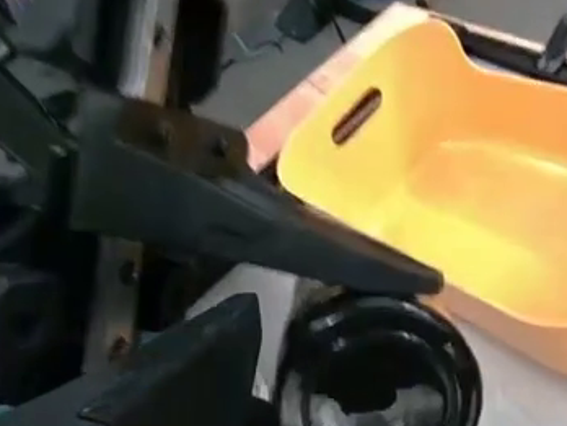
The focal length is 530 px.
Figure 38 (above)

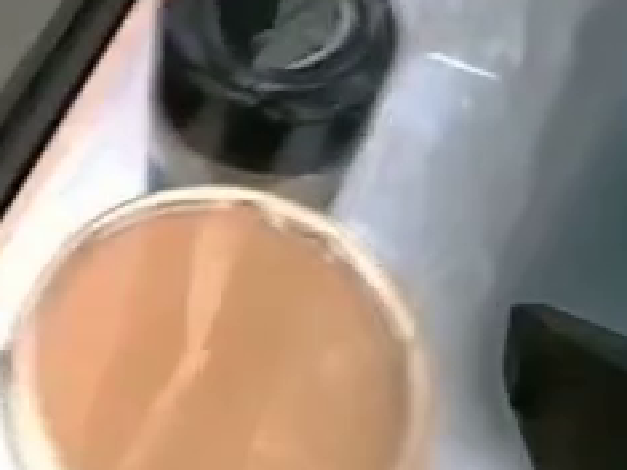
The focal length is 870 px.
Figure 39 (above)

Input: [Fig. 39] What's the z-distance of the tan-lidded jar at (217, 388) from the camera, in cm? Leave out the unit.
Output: 12.9
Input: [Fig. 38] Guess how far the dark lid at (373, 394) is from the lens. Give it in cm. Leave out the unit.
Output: 10.9
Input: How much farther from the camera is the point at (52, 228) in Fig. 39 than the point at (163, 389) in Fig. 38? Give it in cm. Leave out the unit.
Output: 16.9
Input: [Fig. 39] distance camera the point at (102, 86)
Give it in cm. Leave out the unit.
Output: 26.4
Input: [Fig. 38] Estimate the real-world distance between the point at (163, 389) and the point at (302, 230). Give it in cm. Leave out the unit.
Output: 4.9
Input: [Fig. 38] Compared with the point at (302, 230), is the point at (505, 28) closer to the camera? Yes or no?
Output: No.
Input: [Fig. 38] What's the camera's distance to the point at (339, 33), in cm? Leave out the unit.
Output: 253.3
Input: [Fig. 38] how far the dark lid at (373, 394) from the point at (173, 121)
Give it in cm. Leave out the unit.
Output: 7.5
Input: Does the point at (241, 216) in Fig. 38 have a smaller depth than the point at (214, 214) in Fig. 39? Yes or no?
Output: Yes.
